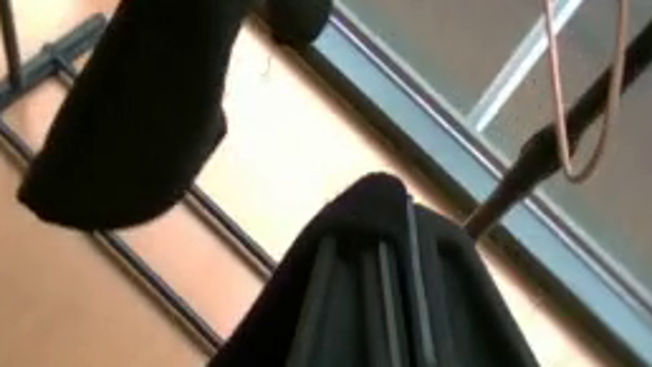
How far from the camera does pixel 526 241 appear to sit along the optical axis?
5.153ft

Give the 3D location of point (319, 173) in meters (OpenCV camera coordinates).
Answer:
(-0.011, -0.015, 1.572)

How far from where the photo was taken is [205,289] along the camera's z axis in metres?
1.420

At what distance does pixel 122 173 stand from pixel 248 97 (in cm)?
100.6

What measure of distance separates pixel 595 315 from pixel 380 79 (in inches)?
24.42

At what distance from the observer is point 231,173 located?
60.37 inches

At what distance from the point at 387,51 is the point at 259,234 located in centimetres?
47.5

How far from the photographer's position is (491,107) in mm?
1582

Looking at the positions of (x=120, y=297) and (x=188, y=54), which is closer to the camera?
(x=188, y=54)

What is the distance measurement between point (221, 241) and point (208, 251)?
0.030 m

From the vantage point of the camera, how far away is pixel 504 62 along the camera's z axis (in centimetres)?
150.7

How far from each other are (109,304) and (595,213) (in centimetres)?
90.1

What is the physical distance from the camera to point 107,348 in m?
1.340

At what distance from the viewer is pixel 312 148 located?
1.595 m

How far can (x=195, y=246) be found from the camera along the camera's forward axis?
57.34 inches

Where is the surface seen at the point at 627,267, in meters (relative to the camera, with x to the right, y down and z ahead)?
(0.577, 0.161, 1.545)

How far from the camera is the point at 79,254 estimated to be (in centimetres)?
140.5

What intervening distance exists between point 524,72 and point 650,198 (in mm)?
312

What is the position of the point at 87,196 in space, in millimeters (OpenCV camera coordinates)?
(-183, 11, 630)
